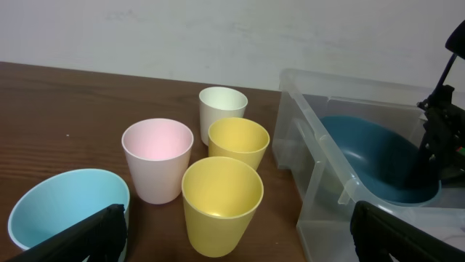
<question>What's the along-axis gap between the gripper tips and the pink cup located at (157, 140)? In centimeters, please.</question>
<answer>18.8 centimeters</answer>
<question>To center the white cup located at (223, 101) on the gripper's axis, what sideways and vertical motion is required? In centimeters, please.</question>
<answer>1.8 centimeters to the left, then 5.5 centimeters down</answer>
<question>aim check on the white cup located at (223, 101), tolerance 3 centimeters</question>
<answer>no</answer>
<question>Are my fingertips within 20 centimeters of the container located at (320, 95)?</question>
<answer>no</answer>
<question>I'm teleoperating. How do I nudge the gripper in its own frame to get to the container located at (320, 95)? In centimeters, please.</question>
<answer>14.3 centimeters to the right, then 4.6 centimeters down, then 30.5 centimeters forward</answer>
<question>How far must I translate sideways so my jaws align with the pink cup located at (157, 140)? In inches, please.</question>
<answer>3.8 inches to the left</answer>
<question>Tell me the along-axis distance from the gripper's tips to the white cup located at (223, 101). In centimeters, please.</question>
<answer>30.1 centimeters</answer>
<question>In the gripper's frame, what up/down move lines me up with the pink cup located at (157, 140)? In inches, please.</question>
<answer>2.7 inches down</answer>
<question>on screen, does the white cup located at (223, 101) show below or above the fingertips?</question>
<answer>above</answer>
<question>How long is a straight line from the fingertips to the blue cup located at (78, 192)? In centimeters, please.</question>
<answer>18.0 centimeters</answer>
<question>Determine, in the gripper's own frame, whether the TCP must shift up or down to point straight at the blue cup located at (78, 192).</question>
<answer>down</answer>
